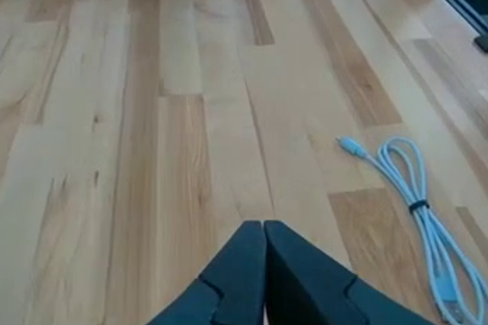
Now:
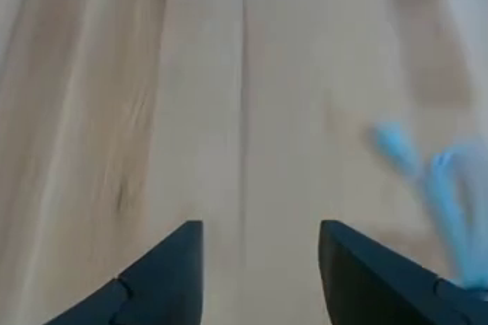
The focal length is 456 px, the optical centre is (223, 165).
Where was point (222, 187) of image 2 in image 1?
[256, 184]
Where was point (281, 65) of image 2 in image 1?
[276, 120]
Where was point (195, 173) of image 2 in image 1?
[239, 180]
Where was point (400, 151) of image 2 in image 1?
[356, 150]
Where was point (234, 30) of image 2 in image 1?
[245, 108]
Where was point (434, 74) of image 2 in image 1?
[369, 108]
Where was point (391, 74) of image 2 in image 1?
[343, 113]
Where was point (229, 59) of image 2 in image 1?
[245, 123]
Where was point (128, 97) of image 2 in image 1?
[192, 151]
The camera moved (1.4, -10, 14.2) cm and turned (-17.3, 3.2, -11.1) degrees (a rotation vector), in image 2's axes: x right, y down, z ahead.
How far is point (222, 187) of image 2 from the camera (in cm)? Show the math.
Same point in image 1: (256, 184)
Lens distortion: small
With the camera's turn undone = (256, 184) rotated by (17.3, -3.2, 11.1) degrees = (240, 48)
Disparity in y = 48 − 187 = -139 px
Pixels from centre = 48 − 165 = -117 px
Depth = (focal length × move down − pixels from centre × move ahead) / disparity = (456 × (-10) − (-117) × 14.2) / (-139) = (-4560 − (-1661.4)) / (-139) = -2898.6 / (-139) = 20.9 cm
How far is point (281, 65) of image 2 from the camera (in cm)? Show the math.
Same point in image 1: (276, 120)
Lens distortion: small
With the camera's turn undone = (276, 120) rotated by (17.3, -3.2, 11.1) degrees = (276, -17)
Disparity in y = -17 − 65 = -82 px
Pixels from centre = -17 − 165 = -182 px
Depth = (focal length × move down − pixels from centre × move ahead) / disparity = (456 × (-10) − (-182) × 14.2) / (-82) = (-4560 − (-2584.4)) / (-82) = -1975.6 / (-82) = 24.1 cm
